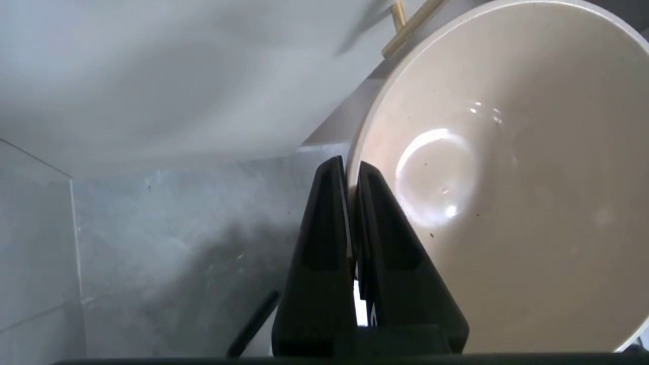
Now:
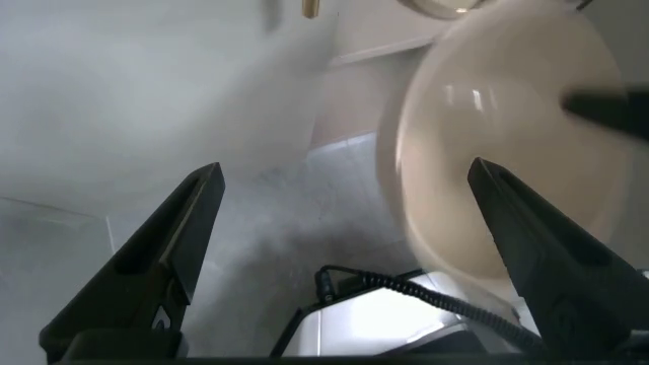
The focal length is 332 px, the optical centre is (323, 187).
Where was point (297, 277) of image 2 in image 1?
[261, 264]
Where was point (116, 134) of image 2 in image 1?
[161, 106]
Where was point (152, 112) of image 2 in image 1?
[207, 94]
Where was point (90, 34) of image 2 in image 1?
[217, 28]
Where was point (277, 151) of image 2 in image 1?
[272, 144]
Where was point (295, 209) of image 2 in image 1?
[267, 200]
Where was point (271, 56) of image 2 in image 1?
[327, 70]
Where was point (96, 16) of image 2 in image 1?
[233, 17]
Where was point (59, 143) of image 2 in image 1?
[107, 104]
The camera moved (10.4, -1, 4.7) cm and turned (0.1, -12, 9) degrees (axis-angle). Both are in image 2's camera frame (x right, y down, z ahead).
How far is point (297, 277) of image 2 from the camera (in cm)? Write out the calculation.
In image 1: (261, 264)
Lens distortion: small
Without the rotation = (261, 264) rotated by (-0.1, 12, -9) degrees = (344, 267)
Shift in x = 344 - 297 = 47 px
Pixels from centre = 344 - 323 = 21 px
Depth = (focal length * move right - pixels from centre * move ahead) / shift = (332 * 10.4 - 21 * 4.7) / 47 = (3452.8 - 98.7) / 47 = 3354.1 / 47 = 71.4 cm
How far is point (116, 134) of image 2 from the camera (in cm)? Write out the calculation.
In image 1: (161, 106)
Lens distortion: small
Without the rotation = (161, 106) rotated by (-0.1, 12, -9) degrees = (230, 132)
Shift in x = 230 - 116 = 114 px
Pixels from centre = 230 - 323 = -93 px
Depth = (focal length * move right - pixels from centre * move ahead) / shift = (332 * 10.4 - (-93) * 4.7) / 114 = (3452.8 - (-437.1)) / 114 = 3889.9 / 114 = 34.1 cm
